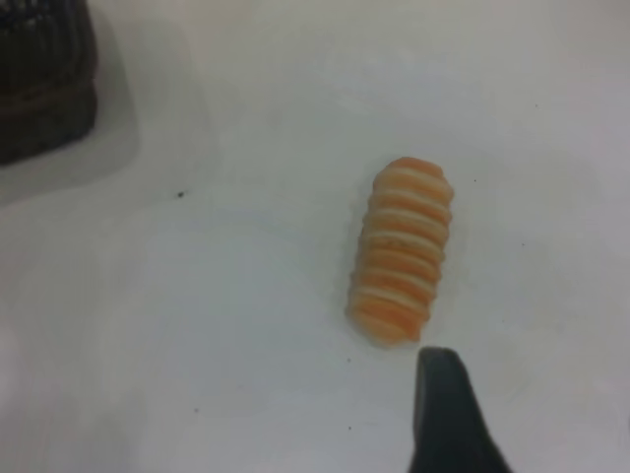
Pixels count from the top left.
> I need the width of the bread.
6.2 cm
